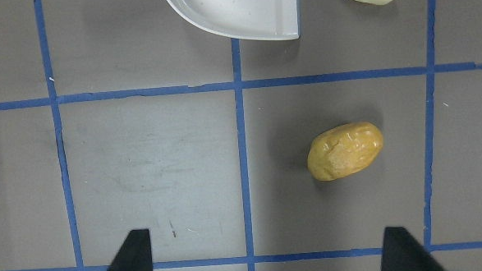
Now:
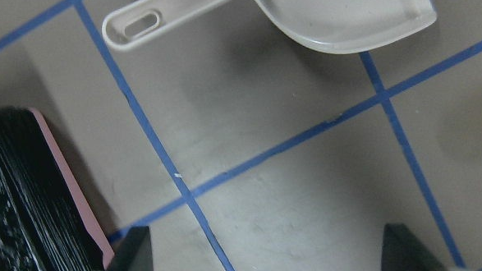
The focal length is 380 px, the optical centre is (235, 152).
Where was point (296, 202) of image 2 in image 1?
[139, 141]
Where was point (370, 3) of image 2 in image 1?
[254, 6]
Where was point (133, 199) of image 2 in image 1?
[7, 84]
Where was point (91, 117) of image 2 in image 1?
out of view
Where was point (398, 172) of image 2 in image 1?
[229, 151]
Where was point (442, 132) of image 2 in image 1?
[275, 133]
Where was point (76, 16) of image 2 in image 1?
out of view
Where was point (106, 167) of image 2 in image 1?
out of view
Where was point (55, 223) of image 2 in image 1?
out of view
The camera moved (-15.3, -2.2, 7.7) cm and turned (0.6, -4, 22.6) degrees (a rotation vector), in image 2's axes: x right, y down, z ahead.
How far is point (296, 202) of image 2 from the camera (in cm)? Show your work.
In image 1: (139, 141)
Lens distortion: small
Without the rotation = (139, 141) rotated by (-0.6, 4, -22.6) degrees = (170, 177)
Shift in x = 170 - 296 = -126 px
Pixels from centre = 170 - 235 = -65 px
Depth = (focal length × move right - pixels from centre × move ahead) / shift = (380 × (-15.3) - (-65) × 7.7) / (-126) = (-5814 - (-500.5)) / (-126) = -5313.5 / (-126) = 42.2 cm
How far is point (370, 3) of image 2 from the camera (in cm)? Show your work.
In image 1: (254, 6)
Lens distortion: small
Without the rotation = (254, 6) rotated by (-0.6, 4, -22.6) degrees = (223, 9)
Shift in x = 223 - 370 = -147 px
Pixels from centre = 223 - 235 = -12 px
Depth = (focal length × move right - pixels from centre × move ahead) / shift = (380 × (-15.3) - (-12) × 7.7) / (-147) = (-5814 - (-92.4)) / (-147) = -5721.6 / (-147) = 38.9 cm
